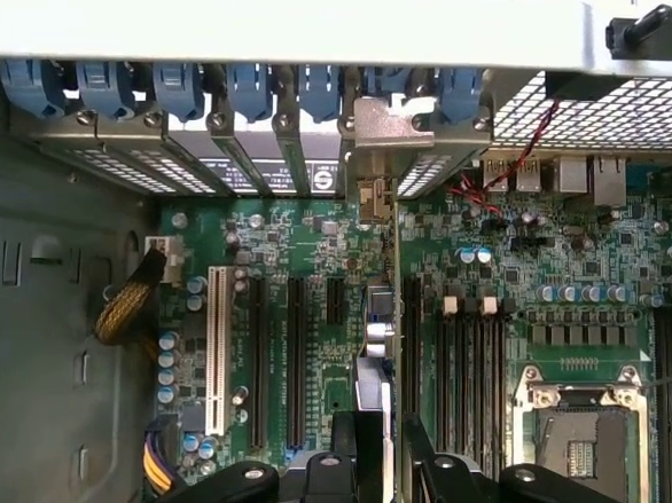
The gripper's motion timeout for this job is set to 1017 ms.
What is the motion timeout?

The motion timeout is 1017 ms.

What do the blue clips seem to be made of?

Plastic

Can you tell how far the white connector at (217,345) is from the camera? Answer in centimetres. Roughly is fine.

23 centimetres from the camera.

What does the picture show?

A black gripper holds an upright card with a metal bracket over a green motherboard inside an open computer case.

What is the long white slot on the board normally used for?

Plugging in an expansion card

